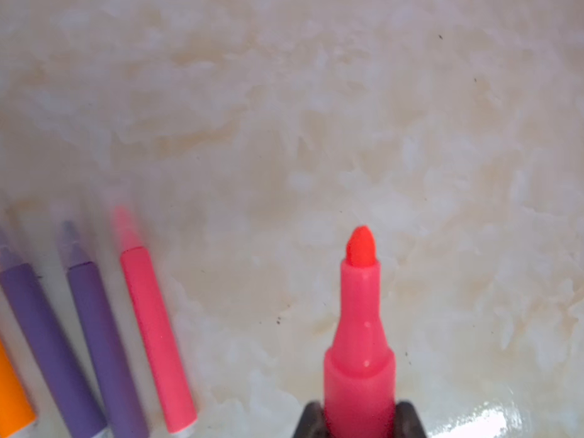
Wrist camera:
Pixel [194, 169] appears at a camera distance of 271 mm.
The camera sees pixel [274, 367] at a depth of 262 mm.
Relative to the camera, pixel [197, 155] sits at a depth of 272 mm.
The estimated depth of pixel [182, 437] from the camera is 252 mm.
